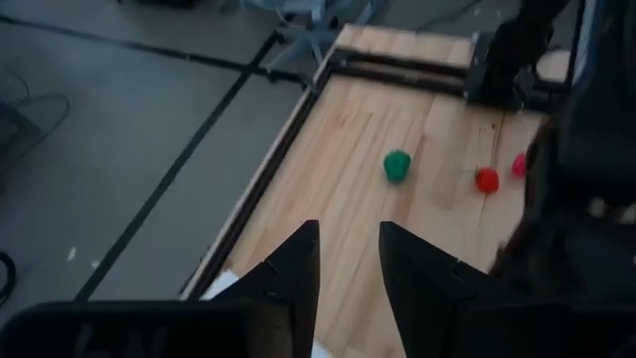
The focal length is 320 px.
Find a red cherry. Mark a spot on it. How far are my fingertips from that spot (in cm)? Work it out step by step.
Where the fingertips would meet: at (350, 238), depth ≈ 11.0 cm
Red cherry: at (487, 178), depth ≈ 55.6 cm
Forward = object depth - fingertip depth = 55.6 - 11.0 = 44.6 cm
Right of the fingertips ≈ 28.0 cm
Down from the fingertips ≈ -2.5 cm
Total distance = √(forward² + right² + down²) = √(44.6² + 28.0² + (-2.5)²) = 52.7 cm
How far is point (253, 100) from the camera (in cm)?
201.4
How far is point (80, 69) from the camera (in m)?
2.464
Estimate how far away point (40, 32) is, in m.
2.849
